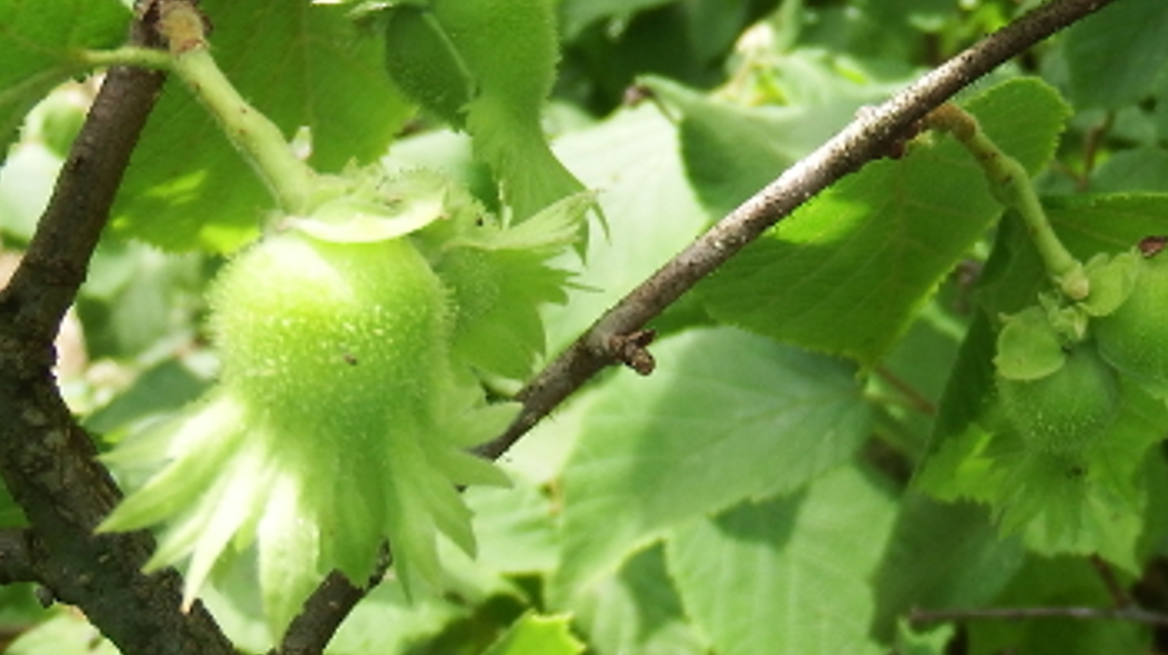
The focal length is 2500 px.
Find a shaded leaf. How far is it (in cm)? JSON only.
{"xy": [883, 234], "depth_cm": 26.0}
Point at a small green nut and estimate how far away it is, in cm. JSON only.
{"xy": [331, 334], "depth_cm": 18.9}
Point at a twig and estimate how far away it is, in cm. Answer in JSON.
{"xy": [856, 154], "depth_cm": 22.4}
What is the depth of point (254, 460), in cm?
19.2
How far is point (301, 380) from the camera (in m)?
0.190
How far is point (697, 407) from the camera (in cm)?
34.0
